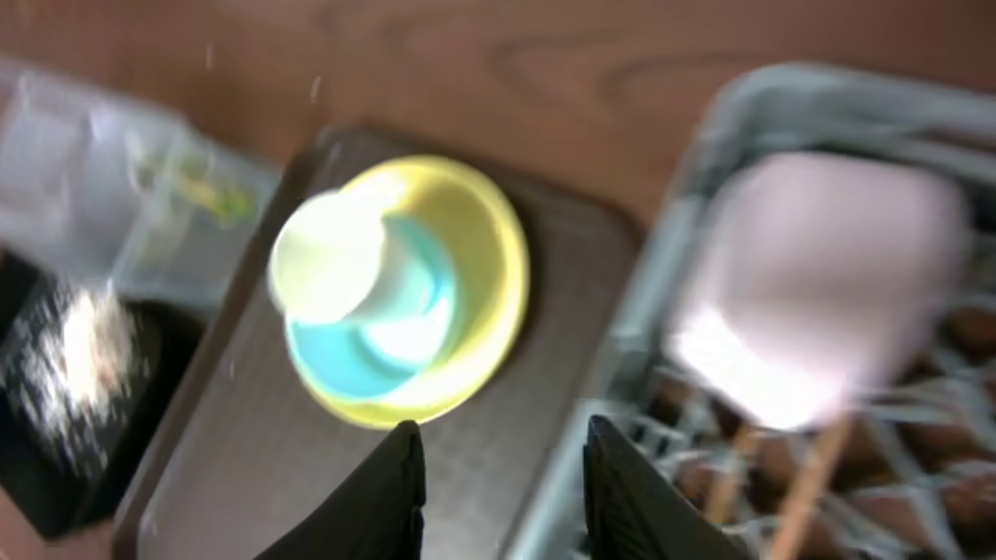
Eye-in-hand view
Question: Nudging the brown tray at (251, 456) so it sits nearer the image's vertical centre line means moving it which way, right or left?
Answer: right

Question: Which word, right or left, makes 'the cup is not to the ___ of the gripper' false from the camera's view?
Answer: left

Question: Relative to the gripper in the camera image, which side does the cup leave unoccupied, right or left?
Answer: right

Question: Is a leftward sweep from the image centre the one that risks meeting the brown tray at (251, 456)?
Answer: yes

